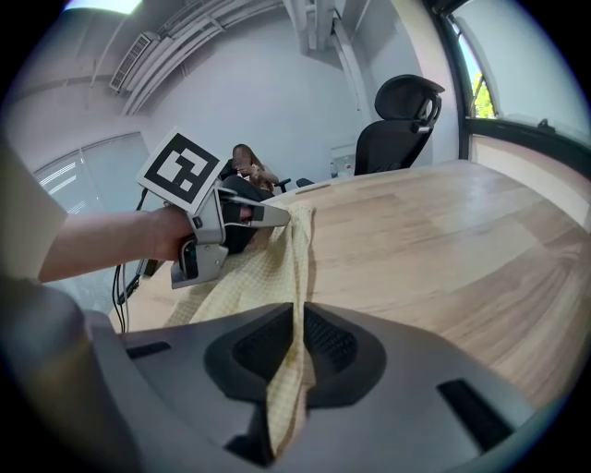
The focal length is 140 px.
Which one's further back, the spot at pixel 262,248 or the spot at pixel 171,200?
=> the spot at pixel 262,248
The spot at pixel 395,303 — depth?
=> approx. 10.2 cm
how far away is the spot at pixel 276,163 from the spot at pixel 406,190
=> approx. 170.8 cm
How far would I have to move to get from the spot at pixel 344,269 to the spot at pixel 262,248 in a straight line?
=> approx. 12.2 cm
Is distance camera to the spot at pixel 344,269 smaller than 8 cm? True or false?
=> false
